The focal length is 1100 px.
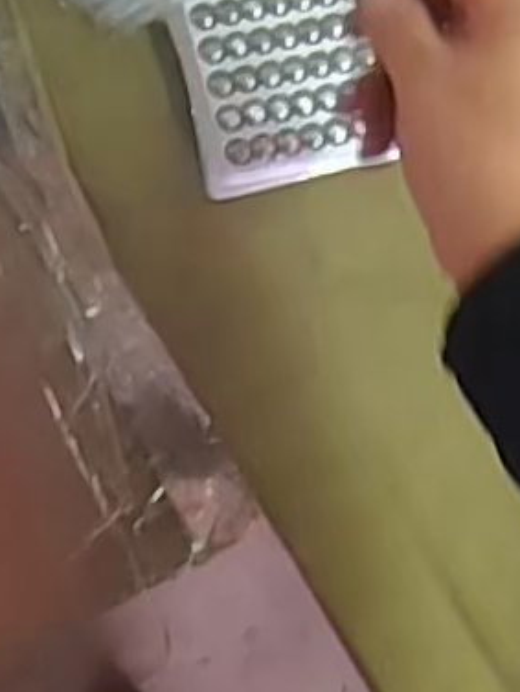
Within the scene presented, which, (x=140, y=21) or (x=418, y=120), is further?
(x=140, y=21)

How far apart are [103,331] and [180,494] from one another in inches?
3.45

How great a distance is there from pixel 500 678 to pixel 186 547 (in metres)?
0.156

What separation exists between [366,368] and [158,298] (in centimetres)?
10.0

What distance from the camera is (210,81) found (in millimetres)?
510

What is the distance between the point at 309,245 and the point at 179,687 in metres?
0.825

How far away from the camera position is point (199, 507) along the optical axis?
53.2 cm

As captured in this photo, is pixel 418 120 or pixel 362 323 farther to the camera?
pixel 362 323

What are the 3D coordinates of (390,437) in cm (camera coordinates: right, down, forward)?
(5.9, 4.3, 51.2)

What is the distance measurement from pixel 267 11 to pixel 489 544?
0.859ft

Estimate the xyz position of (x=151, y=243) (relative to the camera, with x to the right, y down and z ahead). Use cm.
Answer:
(-5.0, -4.7, 51.1)

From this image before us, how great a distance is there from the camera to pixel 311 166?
1.688ft

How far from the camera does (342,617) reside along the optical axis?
502 millimetres

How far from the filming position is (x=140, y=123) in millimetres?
521

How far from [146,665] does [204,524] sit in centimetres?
74.7

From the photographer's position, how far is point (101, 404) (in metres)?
0.528

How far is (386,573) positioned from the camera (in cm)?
50.4

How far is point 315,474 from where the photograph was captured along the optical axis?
0.507 m

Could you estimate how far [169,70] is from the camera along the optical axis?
52.4 cm

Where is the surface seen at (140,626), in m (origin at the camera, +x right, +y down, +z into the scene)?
(-0.134, 0.319, 1.222)
